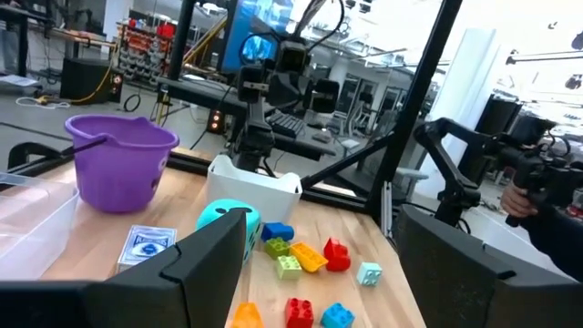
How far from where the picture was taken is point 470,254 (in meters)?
0.07

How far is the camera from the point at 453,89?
3471 millimetres

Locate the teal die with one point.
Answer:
(212, 213)

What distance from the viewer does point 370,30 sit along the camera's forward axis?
177.25 inches

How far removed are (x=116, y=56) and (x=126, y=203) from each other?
5162 mm

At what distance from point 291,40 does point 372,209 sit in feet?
1.66

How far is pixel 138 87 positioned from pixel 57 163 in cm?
484.2

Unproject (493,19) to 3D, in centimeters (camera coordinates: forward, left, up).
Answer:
(378.5, -258.5, 191.3)

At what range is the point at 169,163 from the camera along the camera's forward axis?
0.75m

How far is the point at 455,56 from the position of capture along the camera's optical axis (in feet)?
11.30

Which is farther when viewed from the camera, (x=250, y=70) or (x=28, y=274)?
(x=250, y=70)

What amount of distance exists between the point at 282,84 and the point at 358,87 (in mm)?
4488

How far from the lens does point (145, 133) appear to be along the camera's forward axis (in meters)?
0.57

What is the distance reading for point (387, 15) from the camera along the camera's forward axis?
437.6 cm

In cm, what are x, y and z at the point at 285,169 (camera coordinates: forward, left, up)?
(129.2, 3.7, -0.8)

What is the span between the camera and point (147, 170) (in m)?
0.48

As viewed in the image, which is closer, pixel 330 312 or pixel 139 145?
pixel 330 312

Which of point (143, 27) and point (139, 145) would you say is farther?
point (143, 27)
